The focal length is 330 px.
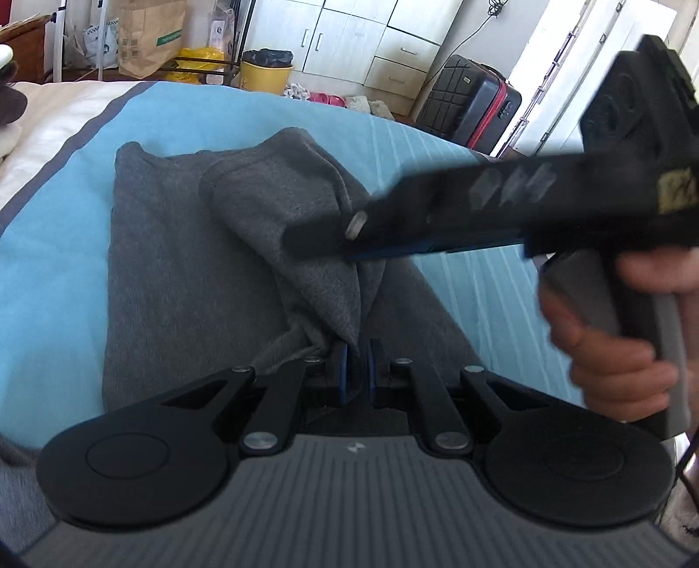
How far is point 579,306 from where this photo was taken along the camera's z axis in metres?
0.099

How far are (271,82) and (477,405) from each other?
135.3cm

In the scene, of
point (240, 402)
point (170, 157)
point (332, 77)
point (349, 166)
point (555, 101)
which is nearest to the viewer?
point (240, 402)

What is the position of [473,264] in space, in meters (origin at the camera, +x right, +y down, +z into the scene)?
(0.104, -0.005, 0.266)

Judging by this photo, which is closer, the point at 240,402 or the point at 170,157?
the point at 240,402

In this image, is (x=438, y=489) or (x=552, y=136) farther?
(x=552, y=136)

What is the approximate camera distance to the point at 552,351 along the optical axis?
227 millimetres

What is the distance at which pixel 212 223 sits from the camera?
0.651ft

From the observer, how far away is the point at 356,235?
97mm

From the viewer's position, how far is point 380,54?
4.629 feet

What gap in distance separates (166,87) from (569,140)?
2814mm

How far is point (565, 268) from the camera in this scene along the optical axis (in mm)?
100

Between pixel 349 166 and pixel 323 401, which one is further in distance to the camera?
pixel 349 166

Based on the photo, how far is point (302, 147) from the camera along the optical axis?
224 mm

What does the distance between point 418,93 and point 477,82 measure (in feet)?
2.673

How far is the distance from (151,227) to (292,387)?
0.166 m

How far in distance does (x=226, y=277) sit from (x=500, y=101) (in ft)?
3.563

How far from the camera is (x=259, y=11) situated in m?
1.101

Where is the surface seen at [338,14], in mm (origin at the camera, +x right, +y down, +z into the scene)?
(-71, -1230, 1201)

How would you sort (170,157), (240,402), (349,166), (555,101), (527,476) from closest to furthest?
(527,476) → (240,402) → (170,157) → (349,166) → (555,101)

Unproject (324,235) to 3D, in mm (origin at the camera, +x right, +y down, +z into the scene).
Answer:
(-9, -11, 105)

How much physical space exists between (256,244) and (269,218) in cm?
1.7

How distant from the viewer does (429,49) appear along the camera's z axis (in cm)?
141.9
